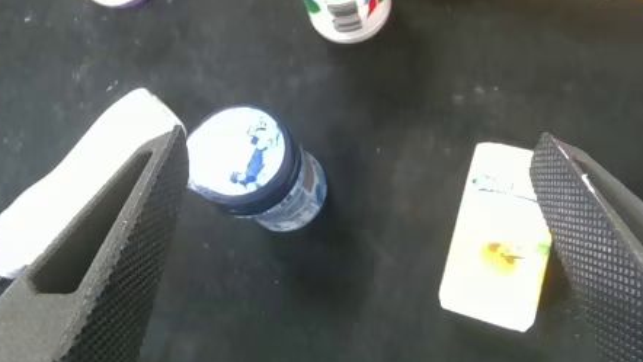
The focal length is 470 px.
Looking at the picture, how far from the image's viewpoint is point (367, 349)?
0.251 metres

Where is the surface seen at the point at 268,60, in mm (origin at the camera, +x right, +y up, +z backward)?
(-34, 77, -300)

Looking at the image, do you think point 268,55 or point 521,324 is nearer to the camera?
point 521,324

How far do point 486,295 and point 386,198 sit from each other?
0.077 m

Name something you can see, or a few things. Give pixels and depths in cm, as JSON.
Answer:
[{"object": "jar", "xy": [252, 170], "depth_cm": 20.0}, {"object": "carton", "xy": [495, 258], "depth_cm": 21.4}]

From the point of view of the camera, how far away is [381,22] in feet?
0.923

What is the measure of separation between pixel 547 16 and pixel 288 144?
6.87 inches

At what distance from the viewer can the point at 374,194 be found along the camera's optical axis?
0.267 m

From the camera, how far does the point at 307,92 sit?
0.289 metres

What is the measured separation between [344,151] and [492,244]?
100 mm

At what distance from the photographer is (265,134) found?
206 millimetres

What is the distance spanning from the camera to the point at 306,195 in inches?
9.54

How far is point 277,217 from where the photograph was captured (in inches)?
9.12

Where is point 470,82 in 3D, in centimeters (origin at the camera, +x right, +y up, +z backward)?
(8.6, 5.7, -26.8)

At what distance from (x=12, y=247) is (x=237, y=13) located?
0.201 meters

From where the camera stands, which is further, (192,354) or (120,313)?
(192,354)

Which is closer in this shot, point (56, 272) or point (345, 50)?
point (56, 272)

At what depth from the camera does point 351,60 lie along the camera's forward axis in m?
0.287
